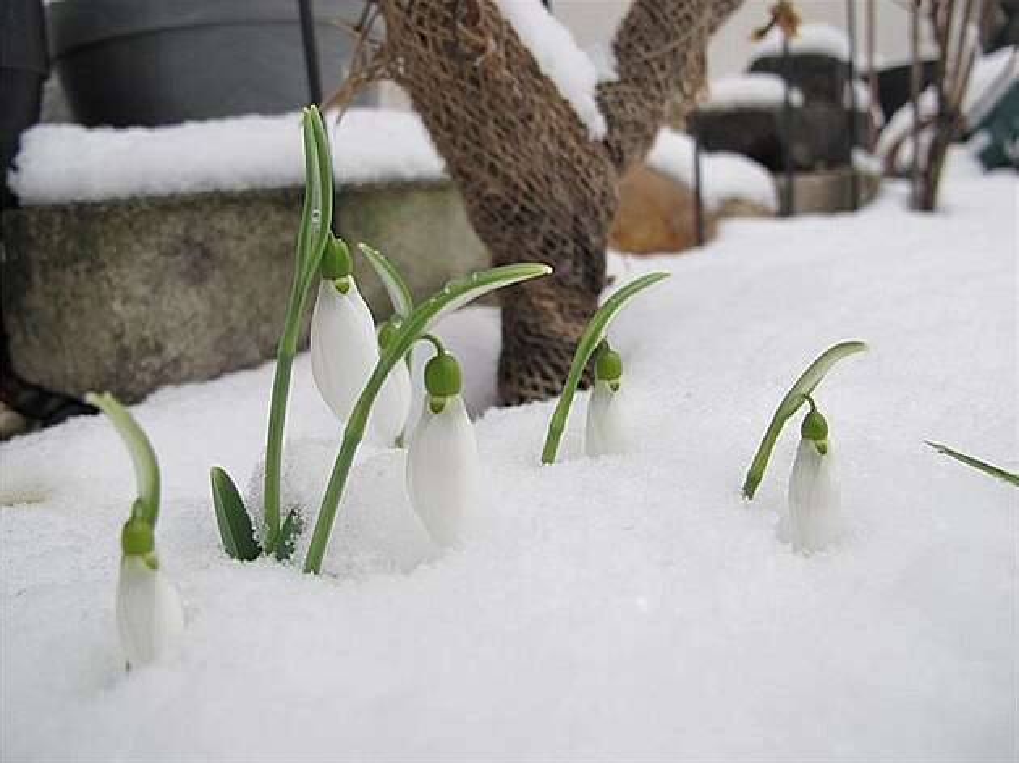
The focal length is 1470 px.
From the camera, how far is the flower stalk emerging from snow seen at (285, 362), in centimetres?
22.6 centimeters
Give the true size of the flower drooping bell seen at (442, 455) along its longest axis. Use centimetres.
2.9 centimeters
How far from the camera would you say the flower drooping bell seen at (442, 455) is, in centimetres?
21.7 centimeters
